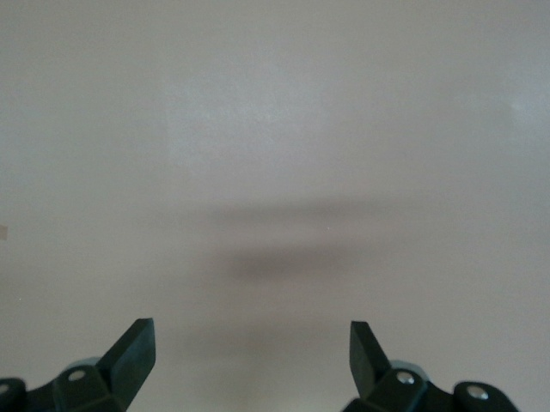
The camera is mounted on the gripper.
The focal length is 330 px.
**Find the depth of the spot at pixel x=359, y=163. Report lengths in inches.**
~20.7 in

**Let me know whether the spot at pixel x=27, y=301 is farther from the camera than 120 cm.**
no

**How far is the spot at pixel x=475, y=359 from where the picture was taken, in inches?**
~23.1 in

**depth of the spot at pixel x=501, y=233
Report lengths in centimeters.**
~55.4 cm

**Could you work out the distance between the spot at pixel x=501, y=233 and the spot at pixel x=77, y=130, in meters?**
~0.702 m

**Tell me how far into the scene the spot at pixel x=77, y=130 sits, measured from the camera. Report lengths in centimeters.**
~50.3 cm

